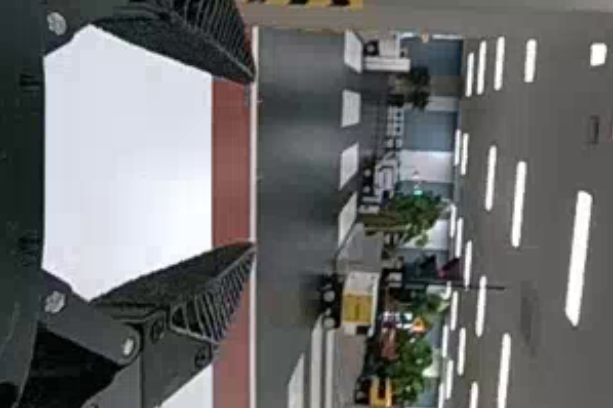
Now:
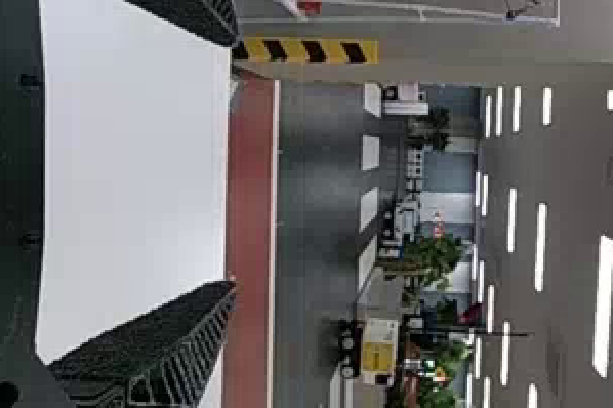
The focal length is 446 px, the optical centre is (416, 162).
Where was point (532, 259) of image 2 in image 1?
[509, 216]
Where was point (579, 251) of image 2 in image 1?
[556, 206]
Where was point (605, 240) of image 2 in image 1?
[583, 196]
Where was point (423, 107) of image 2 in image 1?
[404, 64]
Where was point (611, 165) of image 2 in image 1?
[591, 123]
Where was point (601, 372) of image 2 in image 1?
[574, 322]
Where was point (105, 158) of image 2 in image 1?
[80, 49]
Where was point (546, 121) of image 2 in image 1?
[528, 78]
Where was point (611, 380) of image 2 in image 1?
[583, 329]
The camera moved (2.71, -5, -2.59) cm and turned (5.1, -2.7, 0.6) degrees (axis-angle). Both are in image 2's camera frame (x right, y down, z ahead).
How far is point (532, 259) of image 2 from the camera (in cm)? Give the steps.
Match in image 1: (509, 216)
Lens distortion: small
Without the rotation = (509, 216) rotated by (-5.1, 2.7, -0.6) degrees = (534, 257)
Shift in x = 534 − 532 = 2 px, too small to triangulate
Estimated depth ≈ 715.8 cm
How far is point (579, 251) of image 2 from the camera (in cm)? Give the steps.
Match in image 1: (556, 206)
Lens distortion: small
Without the rotation = (556, 206) rotated by (-5.1, 2.7, -0.6) degrees = (582, 246)
Shift in y = 246 − 251 = -5 px, too small to triangulate
Estimated depth ≈ 485.5 cm
